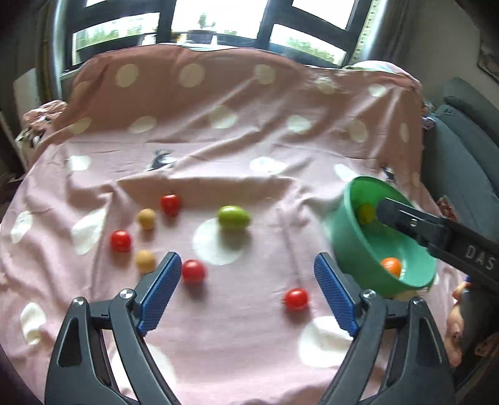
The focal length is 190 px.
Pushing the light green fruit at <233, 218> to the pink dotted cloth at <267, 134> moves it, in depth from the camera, farther
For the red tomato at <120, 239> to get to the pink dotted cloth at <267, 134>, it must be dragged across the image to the right.
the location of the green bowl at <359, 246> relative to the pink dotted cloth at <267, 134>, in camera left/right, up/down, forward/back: 82 mm to the right, 209 mm down and 234 mm back
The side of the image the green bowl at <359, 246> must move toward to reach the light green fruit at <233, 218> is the left.
